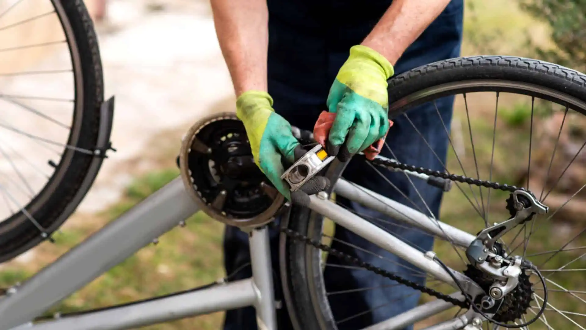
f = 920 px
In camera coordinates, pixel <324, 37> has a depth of 1.60 meters.
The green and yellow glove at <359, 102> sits 1.32 meters from the camera.
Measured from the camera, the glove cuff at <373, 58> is 1.37 meters away.
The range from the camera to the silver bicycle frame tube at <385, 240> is 1.46 meters.
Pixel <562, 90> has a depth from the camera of 1.33 meters.
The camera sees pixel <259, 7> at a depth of 1.51 meters.
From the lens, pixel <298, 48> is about 1.63 meters away.
